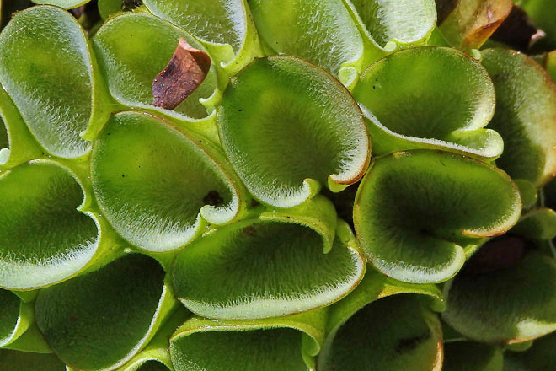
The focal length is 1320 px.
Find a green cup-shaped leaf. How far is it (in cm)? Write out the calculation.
Pixel: (264, 270)
Endpoints: (171, 278), (363, 261)
Size in the image = sqrt((363 - 171)**2 + (278 - 261)**2) = 193 px
True size ~ 1.7 cm
Depth = focal length * true size / size in the image = 1320 * 1.7 / 193 = 11.6 cm
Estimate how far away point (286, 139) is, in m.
0.119
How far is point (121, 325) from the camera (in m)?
0.124
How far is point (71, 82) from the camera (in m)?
0.121
